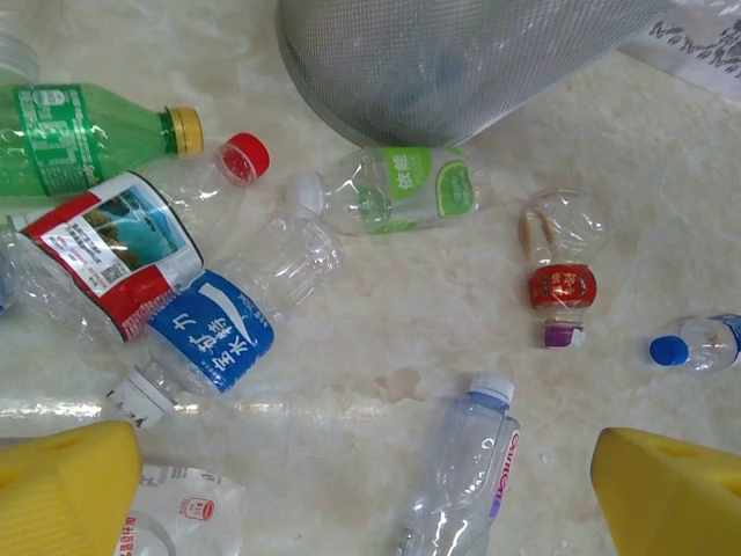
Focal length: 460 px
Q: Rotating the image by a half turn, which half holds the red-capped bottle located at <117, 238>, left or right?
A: right
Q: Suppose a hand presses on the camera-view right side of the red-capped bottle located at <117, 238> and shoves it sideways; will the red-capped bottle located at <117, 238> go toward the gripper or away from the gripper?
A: away from the gripper
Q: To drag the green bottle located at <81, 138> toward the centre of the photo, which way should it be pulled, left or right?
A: right
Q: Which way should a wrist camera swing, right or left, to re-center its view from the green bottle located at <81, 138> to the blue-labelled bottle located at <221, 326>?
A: right
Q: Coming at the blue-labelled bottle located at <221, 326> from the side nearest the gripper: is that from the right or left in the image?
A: right
